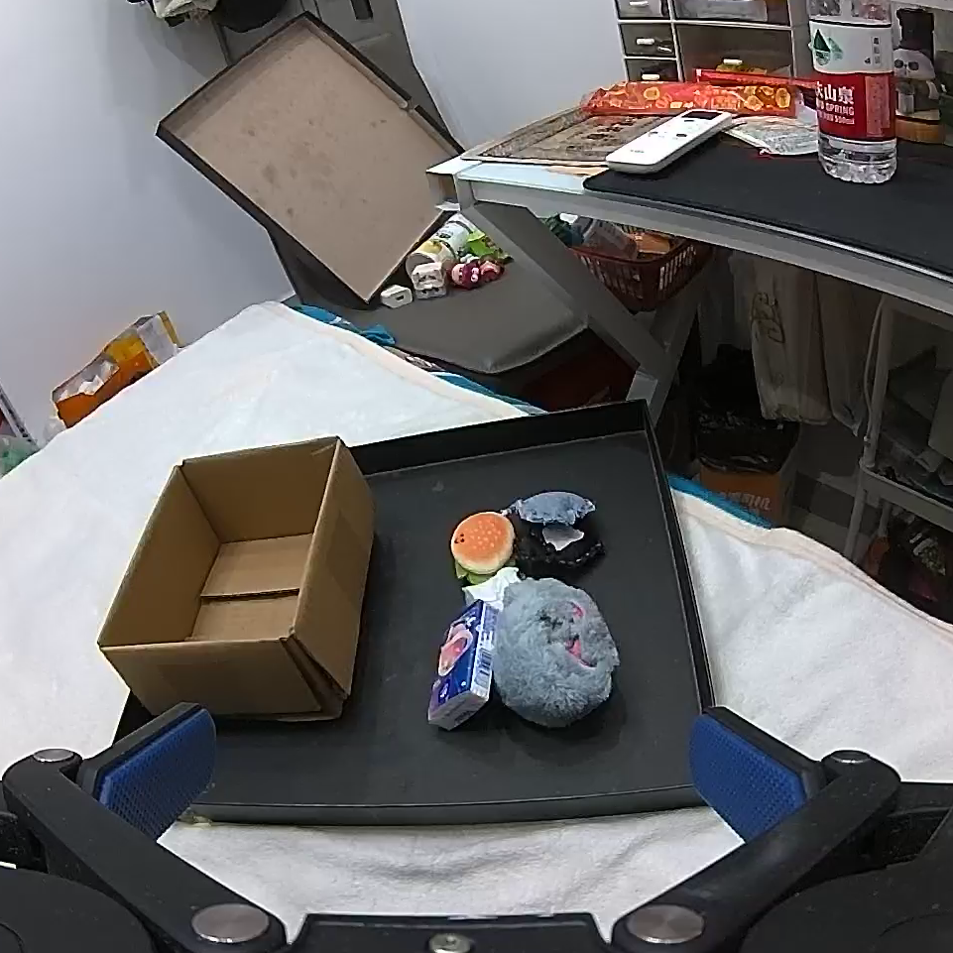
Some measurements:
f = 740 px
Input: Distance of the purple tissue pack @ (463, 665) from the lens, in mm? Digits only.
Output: 451
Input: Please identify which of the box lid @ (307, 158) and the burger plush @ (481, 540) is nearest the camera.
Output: burger plush
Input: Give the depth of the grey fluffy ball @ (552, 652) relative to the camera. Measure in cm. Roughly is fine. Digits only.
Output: 43
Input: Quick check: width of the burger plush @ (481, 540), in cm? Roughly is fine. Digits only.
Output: 5
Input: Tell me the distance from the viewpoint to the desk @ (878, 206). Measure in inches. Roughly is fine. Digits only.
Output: 16
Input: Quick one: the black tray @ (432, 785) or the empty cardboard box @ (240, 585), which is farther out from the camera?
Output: empty cardboard box
